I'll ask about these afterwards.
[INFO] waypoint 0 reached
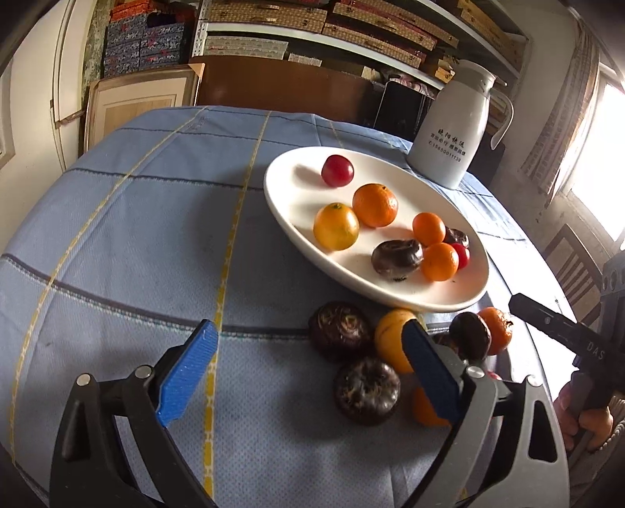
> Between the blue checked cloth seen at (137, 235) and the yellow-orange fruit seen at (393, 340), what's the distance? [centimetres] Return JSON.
{"result_cm": 21.4}
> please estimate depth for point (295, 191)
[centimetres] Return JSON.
{"result_cm": 24.7}
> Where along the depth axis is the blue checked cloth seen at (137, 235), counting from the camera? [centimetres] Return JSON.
{"result_cm": 17.0}
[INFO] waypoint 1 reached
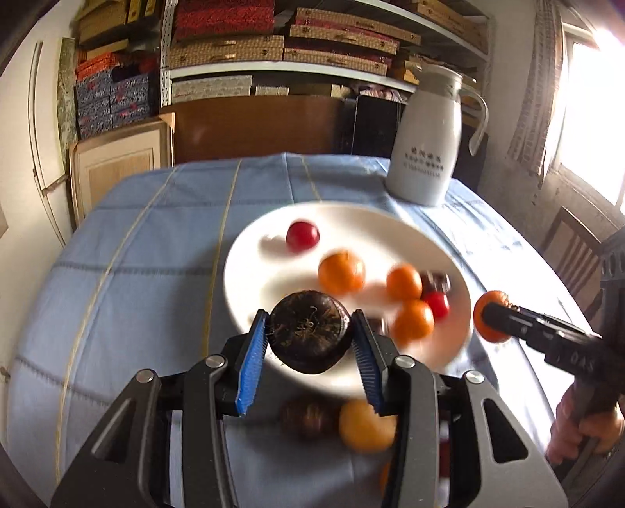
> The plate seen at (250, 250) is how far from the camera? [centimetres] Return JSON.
{"result_cm": 25.5}
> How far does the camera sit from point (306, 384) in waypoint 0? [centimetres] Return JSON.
{"result_cm": 12.8}
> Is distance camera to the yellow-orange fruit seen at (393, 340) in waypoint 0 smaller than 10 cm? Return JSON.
{"result": false}
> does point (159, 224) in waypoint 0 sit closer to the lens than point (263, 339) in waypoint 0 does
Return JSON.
{"result": false}
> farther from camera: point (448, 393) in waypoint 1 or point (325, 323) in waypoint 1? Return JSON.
{"result": "point (325, 323) in waypoint 1"}
